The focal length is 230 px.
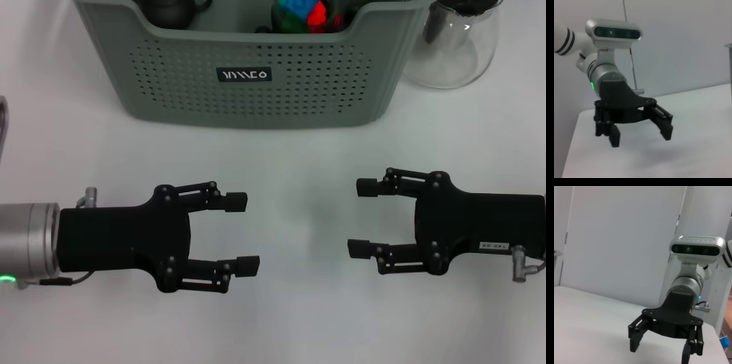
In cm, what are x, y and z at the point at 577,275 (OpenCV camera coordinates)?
(-25.2, 0.2, 86.4)

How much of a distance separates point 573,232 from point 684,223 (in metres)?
0.41

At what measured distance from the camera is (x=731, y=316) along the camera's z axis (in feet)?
12.24

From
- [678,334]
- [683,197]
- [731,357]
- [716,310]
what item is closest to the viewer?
[678,334]

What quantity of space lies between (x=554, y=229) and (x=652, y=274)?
38.3cm

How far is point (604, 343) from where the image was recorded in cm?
49.9

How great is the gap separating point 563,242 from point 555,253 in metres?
0.56

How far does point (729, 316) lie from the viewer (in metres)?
3.71

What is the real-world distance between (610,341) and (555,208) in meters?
0.49

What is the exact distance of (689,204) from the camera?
0.83m

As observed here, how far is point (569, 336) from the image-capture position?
1.625 ft

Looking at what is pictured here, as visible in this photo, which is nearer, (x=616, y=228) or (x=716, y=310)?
(x=616, y=228)

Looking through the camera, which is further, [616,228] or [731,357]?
[731,357]

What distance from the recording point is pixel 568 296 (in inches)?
30.13

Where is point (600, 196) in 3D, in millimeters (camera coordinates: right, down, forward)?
(-155, -284, 819)

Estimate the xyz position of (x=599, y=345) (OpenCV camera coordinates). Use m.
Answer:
(-0.093, 0.153, 0.484)

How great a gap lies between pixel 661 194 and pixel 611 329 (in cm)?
50.4

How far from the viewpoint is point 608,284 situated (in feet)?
2.83

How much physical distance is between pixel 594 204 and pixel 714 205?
0.44m

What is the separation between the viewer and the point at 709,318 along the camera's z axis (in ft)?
5.71

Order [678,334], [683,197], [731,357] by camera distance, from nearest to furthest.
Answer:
[678,334] → [683,197] → [731,357]

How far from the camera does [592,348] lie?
467mm
